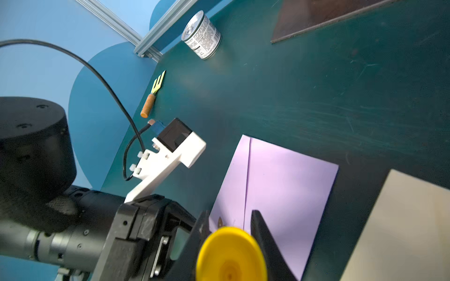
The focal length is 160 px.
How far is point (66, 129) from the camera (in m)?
0.116
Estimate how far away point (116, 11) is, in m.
0.578
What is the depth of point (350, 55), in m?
0.169
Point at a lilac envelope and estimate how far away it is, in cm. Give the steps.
Pixel: (279, 182)
Edge pixels: (220, 189), (319, 222)
Apparent span = √((319 − 220)² + (222 − 189)²) = 104 px
Actual span ≈ 11.3 cm
Depth = focal length × actual span / apparent span = 160 × 11.3 / 104 = 17.4 cm
